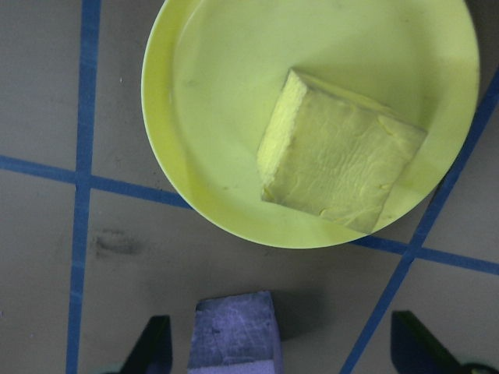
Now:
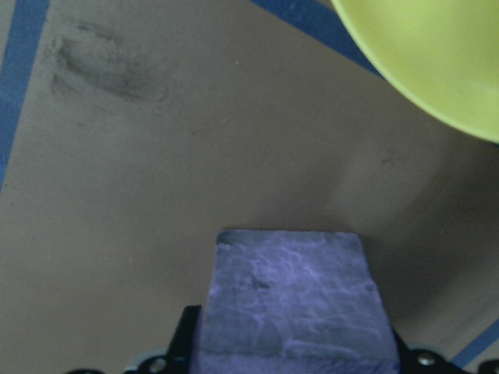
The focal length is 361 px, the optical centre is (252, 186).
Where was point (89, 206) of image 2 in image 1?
[127, 304]
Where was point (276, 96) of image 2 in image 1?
[201, 238]
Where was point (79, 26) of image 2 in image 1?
[103, 231]
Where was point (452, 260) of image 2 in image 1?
[325, 292]
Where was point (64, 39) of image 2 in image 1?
[97, 237]
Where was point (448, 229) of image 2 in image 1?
[315, 278]
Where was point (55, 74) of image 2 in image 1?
[97, 251]
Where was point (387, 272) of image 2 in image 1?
[293, 305]
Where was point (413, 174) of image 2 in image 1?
[283, 257]
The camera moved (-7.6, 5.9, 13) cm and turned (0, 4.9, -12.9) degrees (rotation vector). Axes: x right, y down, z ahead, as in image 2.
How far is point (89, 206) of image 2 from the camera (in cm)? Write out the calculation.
Match in image 1: (127, 304)
Lens distortion: small
Without the rotation = (127, 304) rotated by (0, -4.9, 12.9) degrees = (67, 273)
Shift in y = 273 − 206 = 67 px
Pixels from centre = 273 − 186 = 87 px
Depth = (focal length × move down − pixels from centre × move ahead) ÷ shift = (361 × 5.9 − 87 × 13) ÷ 67 = (2129.9 − 1131) ÷ 67 = 998.9 ÷ 67 = 14.9 cm
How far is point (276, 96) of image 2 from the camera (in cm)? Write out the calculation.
Match in image 1: (201, 238)
Lens distortion: small
Without the rotation = (201, 238) rotated by (0, -4.9, 12.9) degrees = (159, 222)
Shift in y = 222 − 96 = 126 px
Pixels from centre = 222 − 186 = 36 px
Depth = (focal length × move down − pixels from centre × move ahead) ÷ shift = (361 × 5.9 − 36 × 13) ÷ 126 = (2129.9 − 468) ÷ 126 = 1661.9 ÷ 126 = 13.2 cm
